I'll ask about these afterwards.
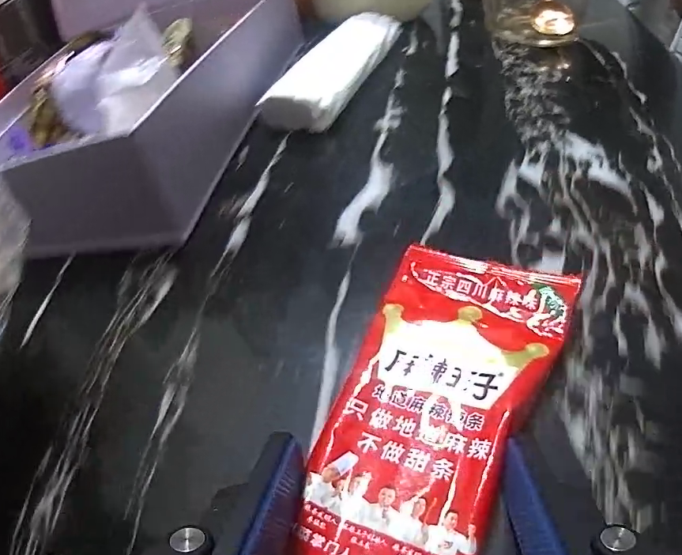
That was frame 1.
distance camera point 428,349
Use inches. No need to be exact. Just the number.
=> 5
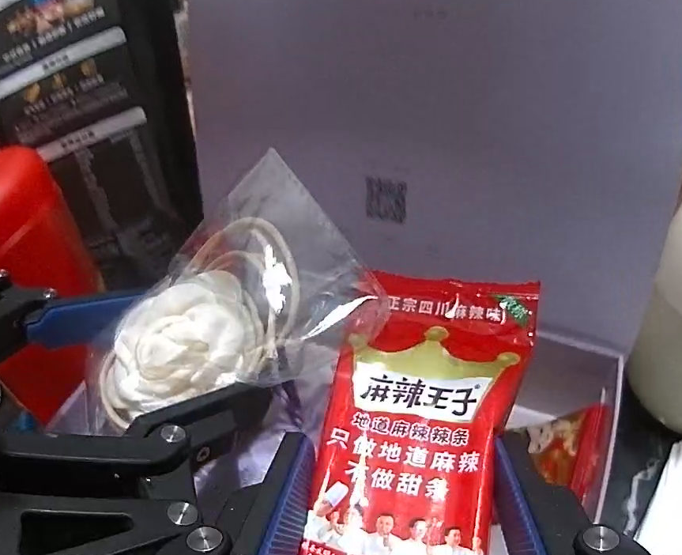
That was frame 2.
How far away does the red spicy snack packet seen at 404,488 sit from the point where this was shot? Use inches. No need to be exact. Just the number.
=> 4
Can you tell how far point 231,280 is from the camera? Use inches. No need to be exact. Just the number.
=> 7
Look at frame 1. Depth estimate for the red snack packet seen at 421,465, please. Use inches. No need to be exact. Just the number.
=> 4
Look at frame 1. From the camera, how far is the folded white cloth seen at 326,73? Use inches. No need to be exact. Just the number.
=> 10
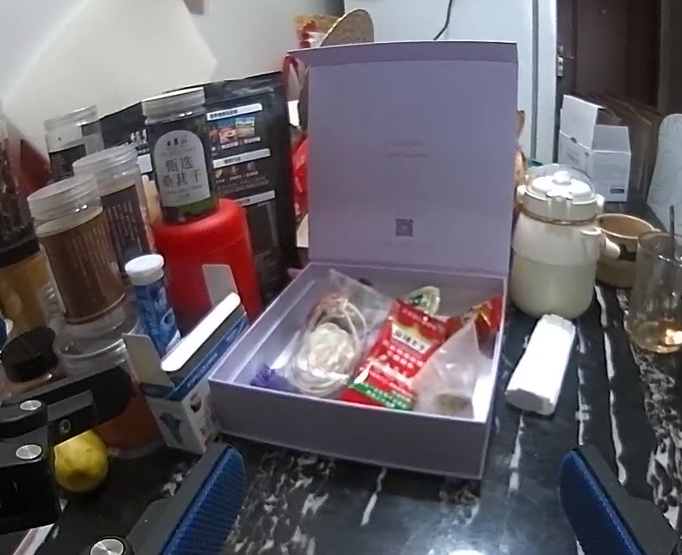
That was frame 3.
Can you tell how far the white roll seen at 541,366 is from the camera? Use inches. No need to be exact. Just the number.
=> 16
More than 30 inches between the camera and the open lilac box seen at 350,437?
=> No
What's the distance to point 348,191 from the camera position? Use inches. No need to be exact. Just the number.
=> 20
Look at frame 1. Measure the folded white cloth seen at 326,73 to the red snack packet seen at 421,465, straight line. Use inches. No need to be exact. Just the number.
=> 9
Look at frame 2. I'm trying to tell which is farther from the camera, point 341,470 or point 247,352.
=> point 247,352
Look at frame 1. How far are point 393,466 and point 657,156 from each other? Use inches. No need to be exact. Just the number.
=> 8
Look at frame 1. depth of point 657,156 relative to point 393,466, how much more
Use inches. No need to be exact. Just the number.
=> 3
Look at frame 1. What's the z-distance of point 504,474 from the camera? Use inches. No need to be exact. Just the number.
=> 4
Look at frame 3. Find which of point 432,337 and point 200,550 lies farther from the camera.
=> point 432,337
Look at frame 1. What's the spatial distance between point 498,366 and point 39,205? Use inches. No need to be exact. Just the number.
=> 9
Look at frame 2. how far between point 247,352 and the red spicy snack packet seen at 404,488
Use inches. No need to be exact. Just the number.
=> 3
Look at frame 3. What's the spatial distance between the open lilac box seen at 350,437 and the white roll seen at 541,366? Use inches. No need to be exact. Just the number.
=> 7
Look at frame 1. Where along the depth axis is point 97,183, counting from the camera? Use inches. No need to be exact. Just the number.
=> 7
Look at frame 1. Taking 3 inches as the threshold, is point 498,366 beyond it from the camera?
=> Yes
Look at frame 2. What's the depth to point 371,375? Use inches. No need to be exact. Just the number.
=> 5
